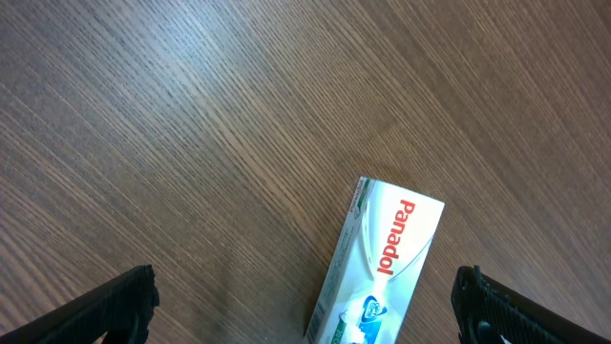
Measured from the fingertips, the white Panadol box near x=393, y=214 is 0.110 meters away.
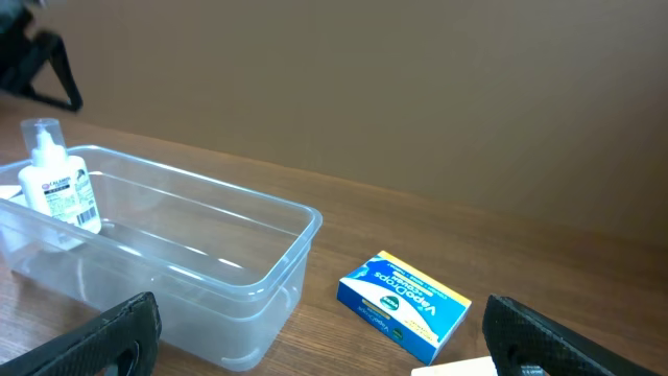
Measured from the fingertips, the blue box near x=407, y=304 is 0.258 meters away.
